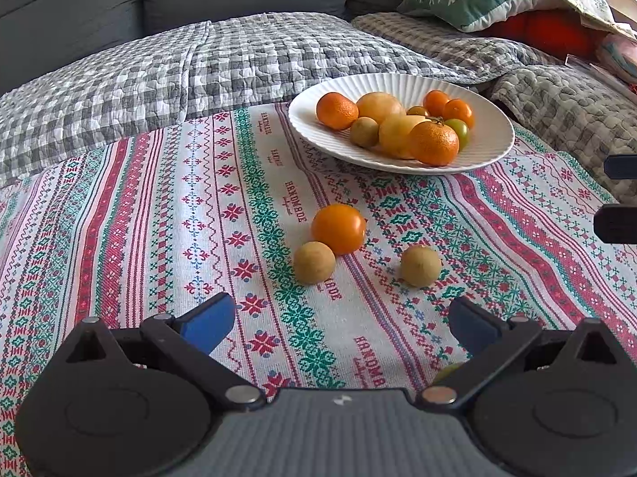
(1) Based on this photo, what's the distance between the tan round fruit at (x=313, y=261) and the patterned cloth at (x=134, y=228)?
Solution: About 15.0 cm
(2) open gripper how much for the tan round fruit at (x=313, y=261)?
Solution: About 2.5 cm
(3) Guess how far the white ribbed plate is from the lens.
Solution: About 28.5 cm
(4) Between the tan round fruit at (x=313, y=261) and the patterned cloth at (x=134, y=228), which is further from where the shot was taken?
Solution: The patterned cloth
